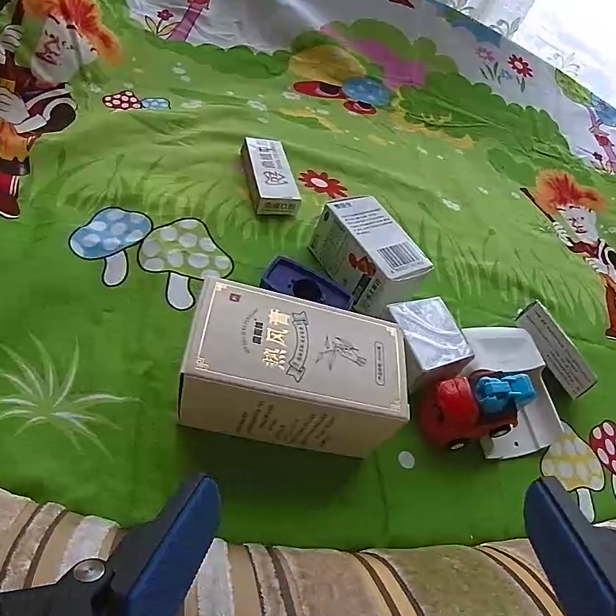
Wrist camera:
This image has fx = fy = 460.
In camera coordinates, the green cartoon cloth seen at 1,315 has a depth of 17.1 centimetres.
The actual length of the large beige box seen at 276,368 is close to 9.4 centimetres.
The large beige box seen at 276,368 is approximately 6.6 centimetres in width.
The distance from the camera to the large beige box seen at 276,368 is 17.8 centimetres.
